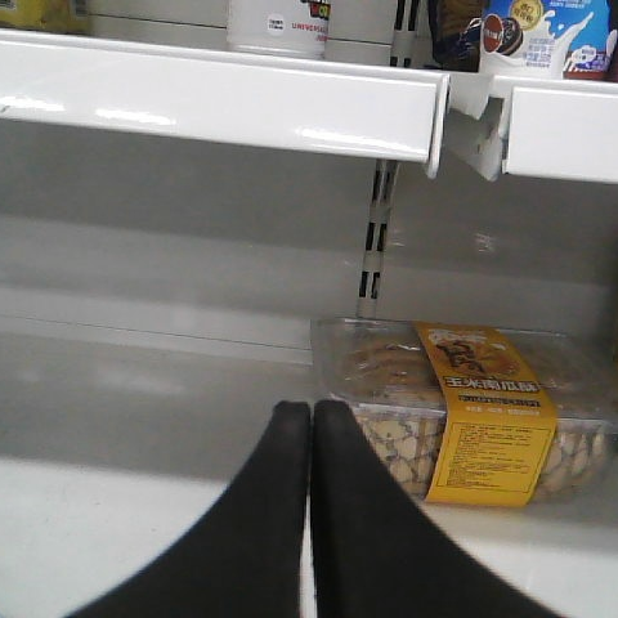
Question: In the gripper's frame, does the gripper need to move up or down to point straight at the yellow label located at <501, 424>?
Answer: Down.

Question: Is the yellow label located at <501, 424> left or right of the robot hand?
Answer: Right.

